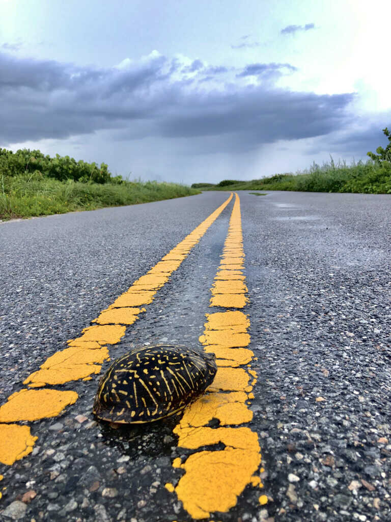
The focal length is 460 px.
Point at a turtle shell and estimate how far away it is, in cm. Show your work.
Position in the image: (153, 383)
Edge pixels: (93, 405), (215, 361)
Apparent size = sqrt((215 - 93)**2 + (405 - 361)**2) = 130 px
True size ~ 13.0 cm
Distance = focal length * true size / apparent size = 460 * 13.0 / 130 = 46.0 cm
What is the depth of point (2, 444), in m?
0.420
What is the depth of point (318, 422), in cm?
43.4
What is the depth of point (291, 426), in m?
0.429
